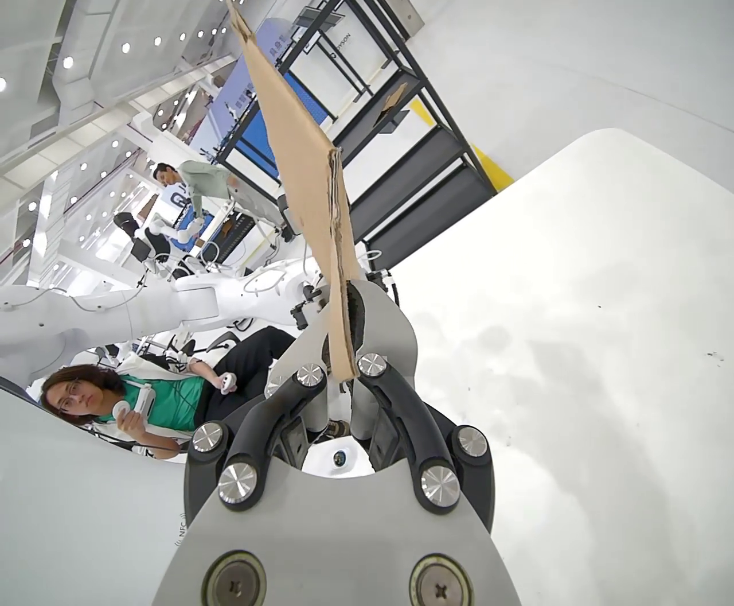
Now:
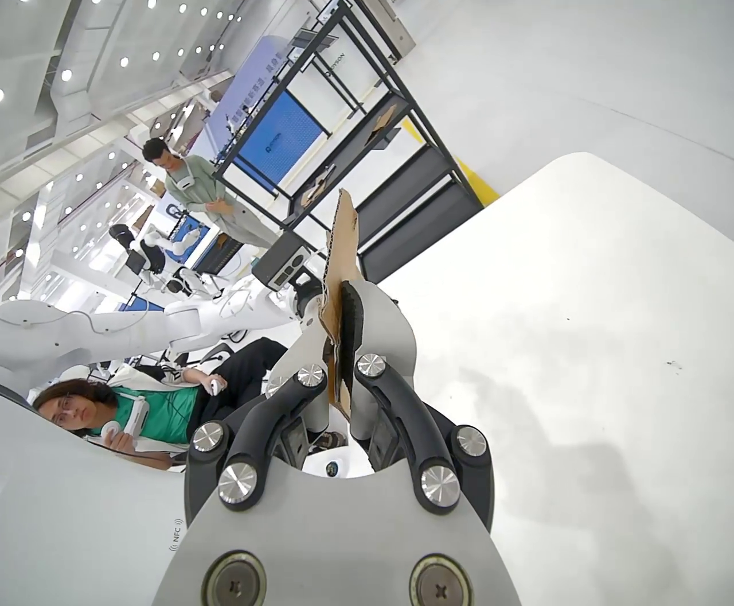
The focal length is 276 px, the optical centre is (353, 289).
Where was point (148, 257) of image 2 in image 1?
[153, 246]
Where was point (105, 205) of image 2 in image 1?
[110, 194]
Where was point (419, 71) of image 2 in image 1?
[428, 51]
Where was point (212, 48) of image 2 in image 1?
[214, 32]
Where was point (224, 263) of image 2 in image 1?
[229, 252]
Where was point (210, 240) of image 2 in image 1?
[215, 227]
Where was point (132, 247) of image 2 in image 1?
[136, 235]
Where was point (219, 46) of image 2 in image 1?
[221, 30]
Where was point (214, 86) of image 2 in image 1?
[216, 71]
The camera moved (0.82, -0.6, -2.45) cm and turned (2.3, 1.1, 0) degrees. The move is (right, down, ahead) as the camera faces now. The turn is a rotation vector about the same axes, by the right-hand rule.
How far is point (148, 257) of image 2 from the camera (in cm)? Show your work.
Match in image 1: (153, 246)
Lens distortion: small
With the camera's turn undone = (153, 246) rotated by (-2.3, -1.1, 0) degrees = (146, 257)
Shift in x = 146 - 148 = -2 px, too small to triangulate
Estimated depth ≈ 253.3 cm
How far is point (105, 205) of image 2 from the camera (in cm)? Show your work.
Match in image 1: (110, 194)
Lens distortion: too large to triangulate
Estimated depth ≈ 442.5 cm
